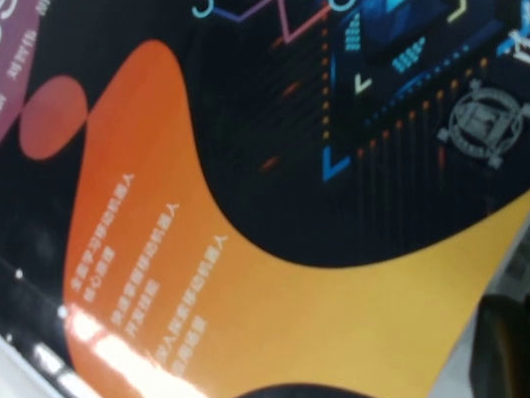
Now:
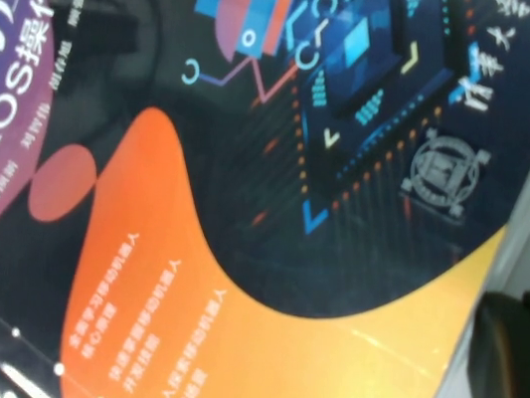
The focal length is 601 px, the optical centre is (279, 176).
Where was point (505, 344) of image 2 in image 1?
on the gripper
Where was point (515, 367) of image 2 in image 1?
on the gripper
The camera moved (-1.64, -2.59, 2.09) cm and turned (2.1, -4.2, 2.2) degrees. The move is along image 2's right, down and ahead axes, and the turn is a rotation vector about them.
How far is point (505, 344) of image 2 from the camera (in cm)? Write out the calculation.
Same point in image 1: it moves with the camera, so can't triangulate
Estimated depth ≈ 9.6 cm
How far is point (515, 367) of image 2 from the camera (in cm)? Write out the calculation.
Same point in image 1: it moves with the camera, so can't triangulate
Estimated depth ≈ 8.8 cm
